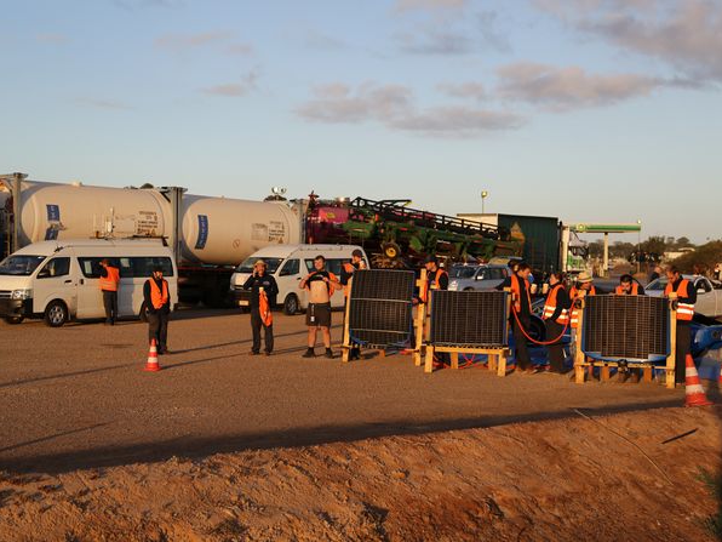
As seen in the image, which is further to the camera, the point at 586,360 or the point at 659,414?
the point at 586,360

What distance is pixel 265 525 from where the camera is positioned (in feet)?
24.8

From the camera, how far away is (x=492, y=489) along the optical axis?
375 inches

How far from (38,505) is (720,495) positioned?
748 centimetres

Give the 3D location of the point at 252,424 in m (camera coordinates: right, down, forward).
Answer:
(-1.23, 1.74, 11.42)

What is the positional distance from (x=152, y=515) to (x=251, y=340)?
1434 cm

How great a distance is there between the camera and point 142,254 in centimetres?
2590

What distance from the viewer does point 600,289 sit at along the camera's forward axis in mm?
26177

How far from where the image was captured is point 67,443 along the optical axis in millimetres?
10034

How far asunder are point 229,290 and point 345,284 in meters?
13.0

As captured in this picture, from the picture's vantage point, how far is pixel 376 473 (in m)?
8.99

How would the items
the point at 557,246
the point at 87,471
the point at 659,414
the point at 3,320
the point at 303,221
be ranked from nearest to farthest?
the point at 87,471 < the point at 659,414 < the point at 3,320 < the point at 303,221 < the point at 557,246

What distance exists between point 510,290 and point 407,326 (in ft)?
6.09

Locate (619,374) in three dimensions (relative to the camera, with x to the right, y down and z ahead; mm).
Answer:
(4277, 1703, 16803)

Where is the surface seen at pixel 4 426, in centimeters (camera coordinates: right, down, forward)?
(-385, 168, 1087)

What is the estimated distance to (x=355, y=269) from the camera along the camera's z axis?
18.2 meters

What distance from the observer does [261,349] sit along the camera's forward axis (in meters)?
19.6

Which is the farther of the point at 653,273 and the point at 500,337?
the point at 653,273

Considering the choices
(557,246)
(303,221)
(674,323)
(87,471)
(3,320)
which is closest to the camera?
(87,471)

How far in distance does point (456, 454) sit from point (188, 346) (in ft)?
36.3

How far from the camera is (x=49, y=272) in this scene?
938 inches

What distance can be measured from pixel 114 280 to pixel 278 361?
8.26 meters

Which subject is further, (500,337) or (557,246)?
(557,246)
